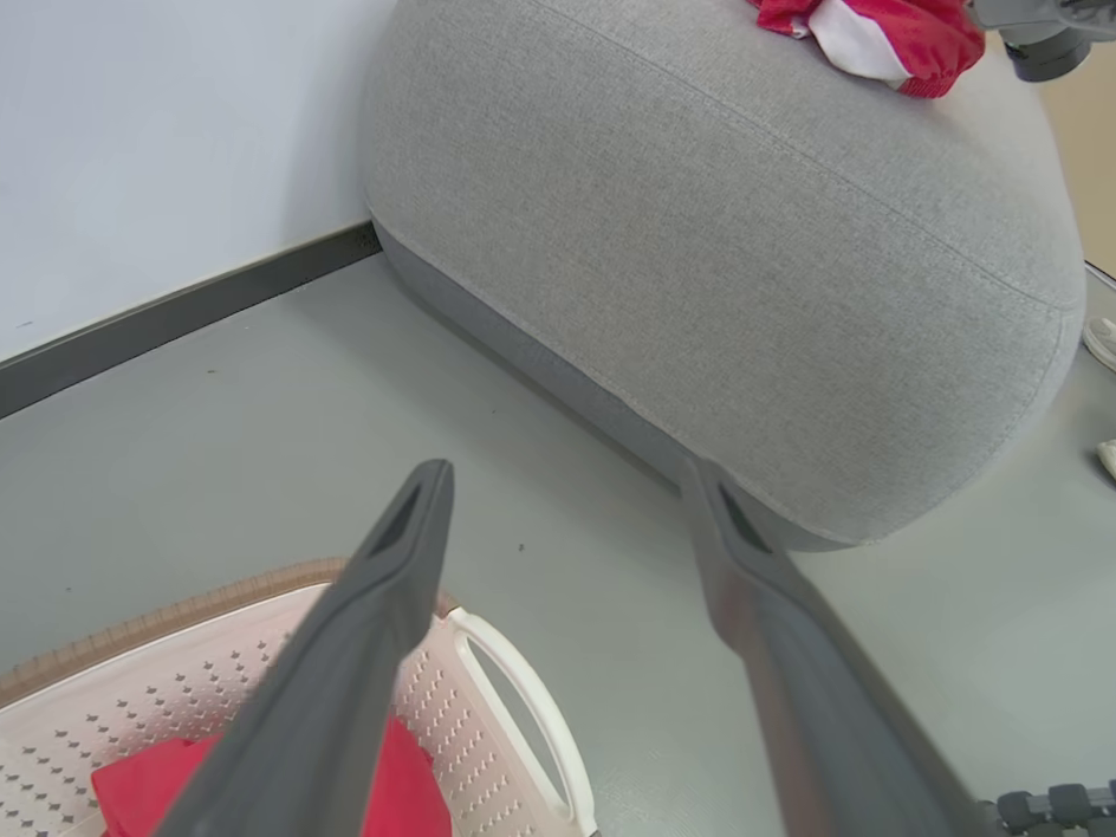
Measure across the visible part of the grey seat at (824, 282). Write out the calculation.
Actual size: about 53.0 cm
Endpoints: (365, 160), (1073, 348)
Apparent size = sqrt((1073 - 365)^2 + (348 - 160)^2) = 733 px
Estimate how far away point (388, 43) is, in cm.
44.2
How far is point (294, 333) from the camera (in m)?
0.548
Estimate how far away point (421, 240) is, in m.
0.505
